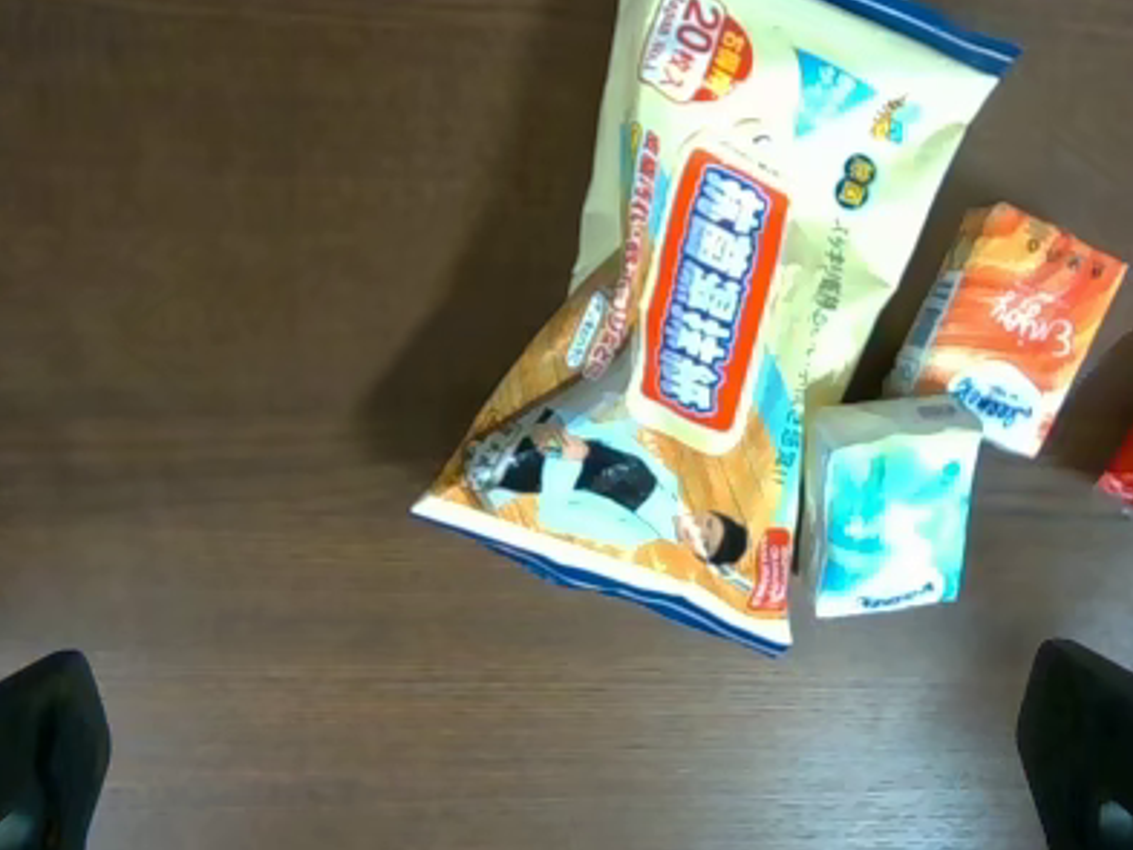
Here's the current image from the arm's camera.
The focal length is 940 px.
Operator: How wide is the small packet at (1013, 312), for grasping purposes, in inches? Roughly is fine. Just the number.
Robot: 2
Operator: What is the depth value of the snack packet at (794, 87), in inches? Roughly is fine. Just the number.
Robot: 12
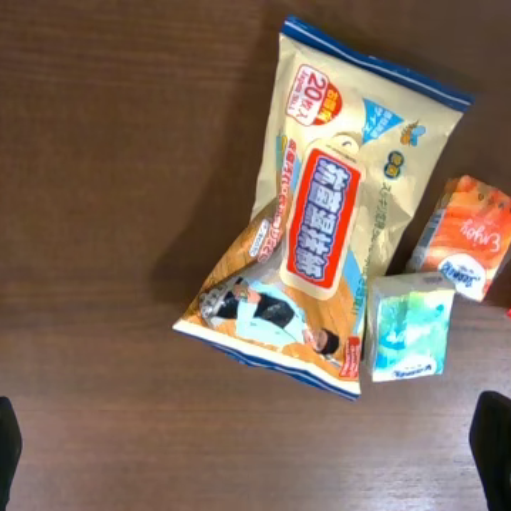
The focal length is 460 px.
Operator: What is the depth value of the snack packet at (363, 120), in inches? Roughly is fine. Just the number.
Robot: 12
